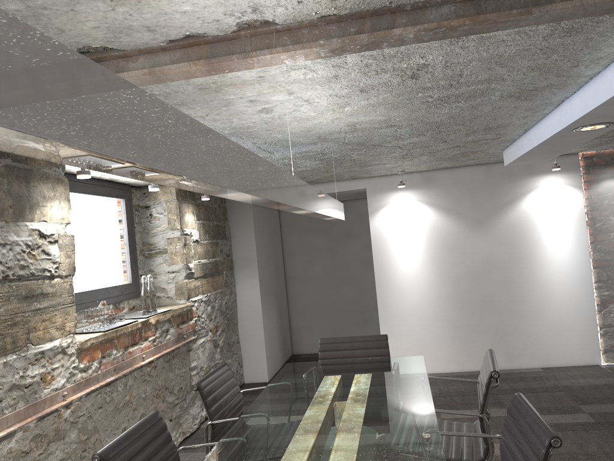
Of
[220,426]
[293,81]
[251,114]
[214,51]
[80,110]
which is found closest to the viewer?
[80,110]

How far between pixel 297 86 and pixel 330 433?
144 cm

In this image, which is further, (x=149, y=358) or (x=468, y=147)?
(x=468, y=147)

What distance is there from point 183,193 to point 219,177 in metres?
3.88

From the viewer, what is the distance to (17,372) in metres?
2.56

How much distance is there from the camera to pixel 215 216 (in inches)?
220

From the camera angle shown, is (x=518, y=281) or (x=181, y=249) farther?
(x=518, y=281)

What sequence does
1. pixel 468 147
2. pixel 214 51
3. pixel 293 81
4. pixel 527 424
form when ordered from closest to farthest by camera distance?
pixel 214 51, pixel 527 424, pixel 293 81, pixel 468 147

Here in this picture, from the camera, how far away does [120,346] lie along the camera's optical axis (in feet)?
11.4

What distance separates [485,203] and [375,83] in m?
3.66

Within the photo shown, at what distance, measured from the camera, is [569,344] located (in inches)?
213

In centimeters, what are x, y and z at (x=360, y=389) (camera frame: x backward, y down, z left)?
(-280, 83, -28)

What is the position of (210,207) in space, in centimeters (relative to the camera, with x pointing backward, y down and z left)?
(-548, -24, 99)

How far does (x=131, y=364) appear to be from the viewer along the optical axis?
3553 millimetres

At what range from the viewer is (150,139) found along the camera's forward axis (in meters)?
0.77

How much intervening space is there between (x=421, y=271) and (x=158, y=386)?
9.76 feet

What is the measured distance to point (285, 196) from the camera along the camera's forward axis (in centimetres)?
168

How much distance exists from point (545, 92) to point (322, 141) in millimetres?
1349

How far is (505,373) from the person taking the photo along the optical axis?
5370 mm

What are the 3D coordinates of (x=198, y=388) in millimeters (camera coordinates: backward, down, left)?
(-2728, 811, 555)

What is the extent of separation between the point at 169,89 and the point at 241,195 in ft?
3.31

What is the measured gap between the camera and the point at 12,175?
2.66m

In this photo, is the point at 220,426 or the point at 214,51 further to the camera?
the point at 220,426
